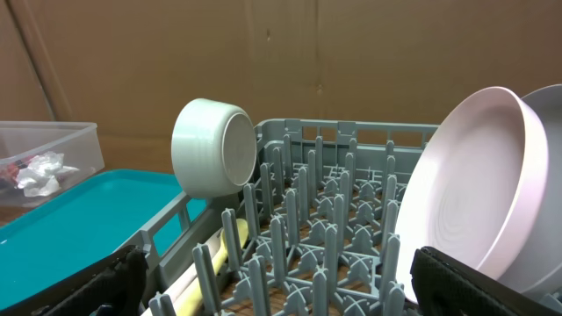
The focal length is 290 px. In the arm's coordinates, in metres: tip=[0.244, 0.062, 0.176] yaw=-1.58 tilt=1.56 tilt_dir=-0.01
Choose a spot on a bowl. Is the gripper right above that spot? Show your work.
Bowl: pixel (213, 136)
Spot straight below the gripper: below the picture
Gap right in the picture ≈ -0.067 m
Gap up in the picture ≈ 0.190 m
Picture right, in the arm's axes = (cos(yaw), sin(yaw)) = (cos(-1.58), sin(-1.58)) = (-0.009, -1.000)
Picture up, in the arm's axes = (-sin(yaw), cos(yaw)) = (1.000, -0.009)
Move = gap right * picture right + gap up * picture up = -0.067 * (-0.009, -1.000) + 0.190 * (1.000, -0.009) = (0.191, 0.065) m
Goal = tip + move = (0.244, 0.062) + (0.191, 0.065) = (0.435, 0.127) m
Length of the move = sqrt(0.191^2 + 0.065^2) = 0.202 m
Lined up (within 0.02 m)? 0.202 >= 0.02, so no
